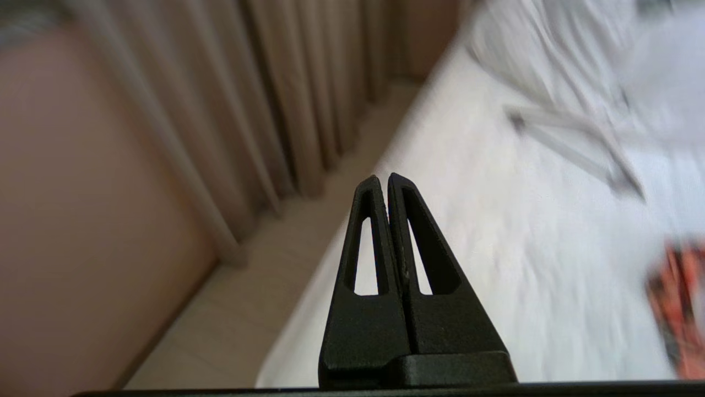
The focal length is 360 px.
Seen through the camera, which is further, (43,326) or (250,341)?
(250,341)

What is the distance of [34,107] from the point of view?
2.473 ft

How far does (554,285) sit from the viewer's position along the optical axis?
2.479 ft

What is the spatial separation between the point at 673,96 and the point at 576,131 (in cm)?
22.8

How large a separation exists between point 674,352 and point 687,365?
2.4 cm

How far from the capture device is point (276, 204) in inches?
62.08

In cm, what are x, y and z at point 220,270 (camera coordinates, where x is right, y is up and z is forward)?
(-55.2, -28.6, 150.3)

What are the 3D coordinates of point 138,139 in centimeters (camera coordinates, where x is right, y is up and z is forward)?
(-57.9, 17.2, 96.9)

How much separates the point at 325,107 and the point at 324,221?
52.3 centimetres

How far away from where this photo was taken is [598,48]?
3.292 ft

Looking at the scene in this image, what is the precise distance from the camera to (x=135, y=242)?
1081 mm

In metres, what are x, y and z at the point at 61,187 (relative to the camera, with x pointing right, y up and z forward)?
(-0.691, 0.035, 0.848)

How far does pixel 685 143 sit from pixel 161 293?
5.471 feet

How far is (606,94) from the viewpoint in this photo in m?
1.014

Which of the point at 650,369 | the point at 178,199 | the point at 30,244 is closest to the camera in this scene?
the point at 650,369

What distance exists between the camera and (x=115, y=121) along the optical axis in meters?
0.901

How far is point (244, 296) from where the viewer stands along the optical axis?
1.417 meters

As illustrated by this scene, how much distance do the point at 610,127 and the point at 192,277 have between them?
147.0 centimetres

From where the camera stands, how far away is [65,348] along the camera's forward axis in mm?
988

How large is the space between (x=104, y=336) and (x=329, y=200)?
105.1cm

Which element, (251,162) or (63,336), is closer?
(63,336)

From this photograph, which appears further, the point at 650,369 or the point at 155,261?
the point at 155,261

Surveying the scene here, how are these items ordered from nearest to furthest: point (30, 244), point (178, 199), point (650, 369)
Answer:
1. point (650, 369)
2. point (30, 244)
3. point (178, 199)
